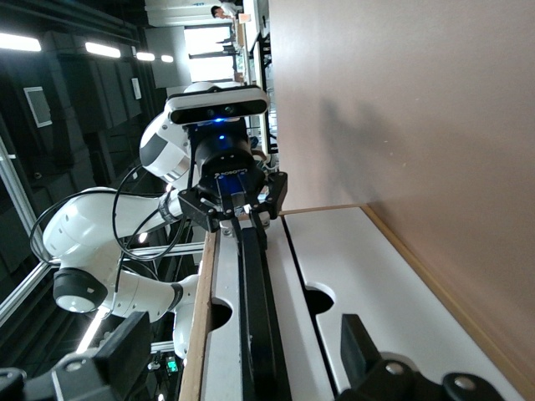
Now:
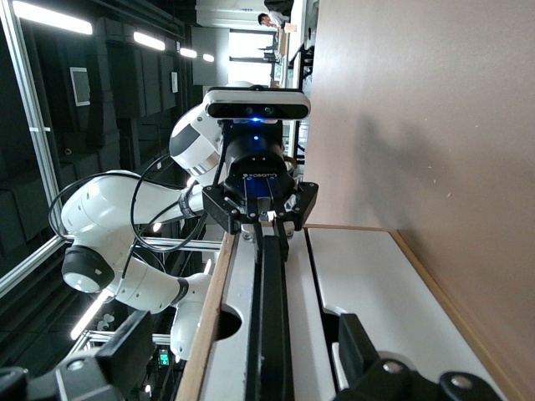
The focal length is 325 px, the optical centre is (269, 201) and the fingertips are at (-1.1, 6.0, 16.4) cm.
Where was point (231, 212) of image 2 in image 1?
[209, 212]
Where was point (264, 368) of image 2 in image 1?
[253, 345]
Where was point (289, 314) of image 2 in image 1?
[274, 297]
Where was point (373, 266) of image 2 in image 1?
[347, 241]
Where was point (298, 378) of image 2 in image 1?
[287, 351]
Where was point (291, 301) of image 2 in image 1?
[275, 284]
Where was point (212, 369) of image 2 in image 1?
[210, 356]
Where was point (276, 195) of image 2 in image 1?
[248, 189]
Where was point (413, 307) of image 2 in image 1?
[387, 273]
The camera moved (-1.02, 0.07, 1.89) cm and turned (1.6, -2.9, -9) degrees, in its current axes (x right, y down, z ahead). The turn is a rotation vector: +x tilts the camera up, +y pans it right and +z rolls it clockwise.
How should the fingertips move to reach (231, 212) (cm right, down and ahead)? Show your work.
In image 1: (209, 212)
Lens distortion: small
Without the rotation = (209, 212) rotated by (-1.6, 2.9, 9) degrees = (224, 213)
Parallax in x = 224 − 231 = -7 px, too small to triangulate
Depth by eye ≈ 32.4 cm
Right of the camera = (x − centre x) × depth ÷ focal length = (231 − 269) × 32.4 ÷ 325 = -3.8 cm
Down from the camera = (y − centre y) × depth ÷ focal length = (212 − 201) × 32.4 ÷ 325 = 1.1 cm
From the fingertips = (right, down, depth) − fingertips = (-3.8, 1.1, 32.4) − (-1.1, 6.0, 16.4) = (-2.7, -4.9, 16.0) cm
Is that point where the fingertips would close? no
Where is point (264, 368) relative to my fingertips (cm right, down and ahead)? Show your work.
In image 1: (253, 345)
Lens distortion: small
Without the rotation = (253, 345) rotated by (-1.6, 2.9, 9) degrees = (246, 352)
Parallax in x = 246 − 264 = -18 px
Pixels from centre = 246 − 269 = -23 px
Depth = (focal length × move right − pixels from centre × move ahead) ÷ parallax = (325 × (-1.02) − (-23) × 1.89) ÷ (-18) = (-331.5 − (-43.47)) ÷ (-18) = -288.03 ÷ (-18) = 16.0 cm
Right of the camera = (x − centre x) × depth ÷ focal length = (264 − 269) × 16.0 ÷ 325 = -0.2 cm
Down from the camera = (y − centre y) × depth ÷ focal length = (368 − 201) × 16.0 ÷ 325 = 8.2 cm
From the fingertips = (right, down, depth) − fingertips = (-0.2, 8.2, 16.0) − (-1.1, 6.0, 16.4) = (0.9, 2.2, -0.4) cm
Is that point where the fingertips would close? no
